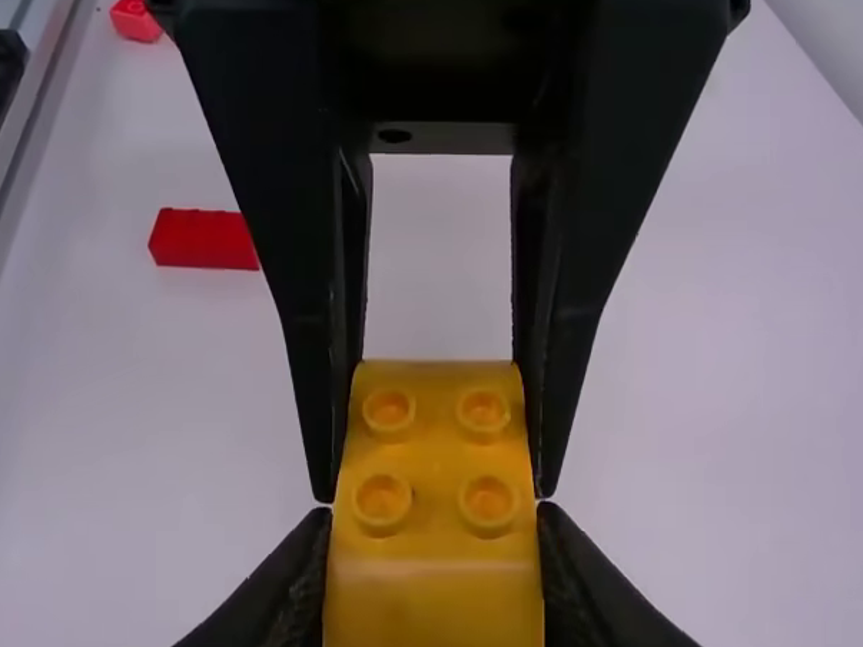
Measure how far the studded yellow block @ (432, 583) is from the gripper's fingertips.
1.5 cm
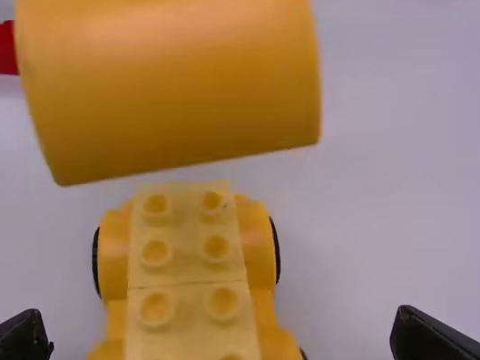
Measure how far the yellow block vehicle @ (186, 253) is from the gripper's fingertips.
2.2 cm
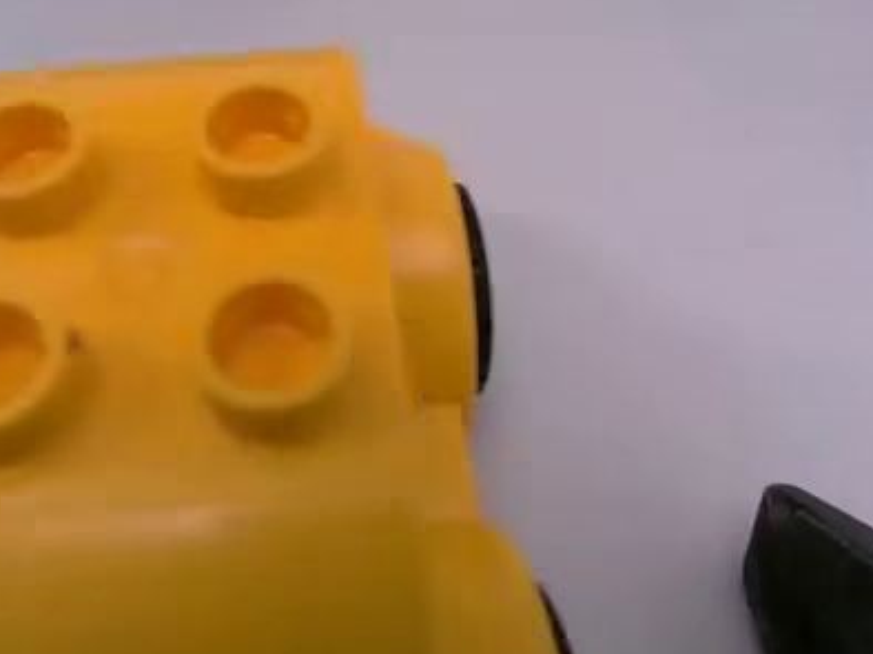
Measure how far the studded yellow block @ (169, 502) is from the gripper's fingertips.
4.1 cm
